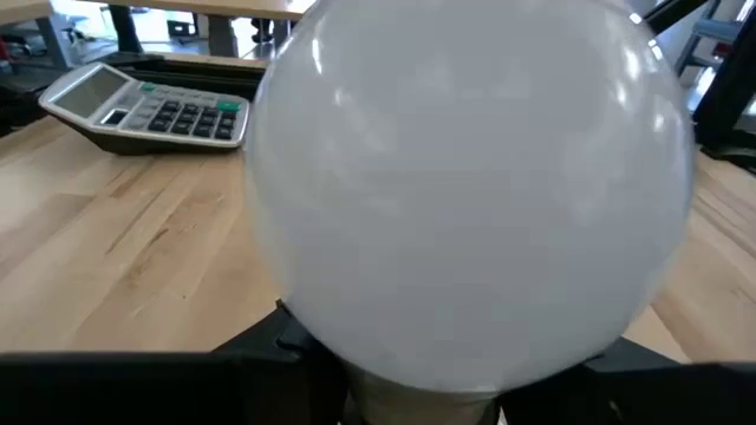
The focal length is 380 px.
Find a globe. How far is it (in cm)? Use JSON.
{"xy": [473, 195], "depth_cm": 4.8}
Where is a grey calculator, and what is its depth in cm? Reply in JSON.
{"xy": [148, 109], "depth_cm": 25.6}
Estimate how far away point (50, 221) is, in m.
0.18
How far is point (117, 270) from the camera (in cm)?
16.2
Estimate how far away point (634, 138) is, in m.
0.05
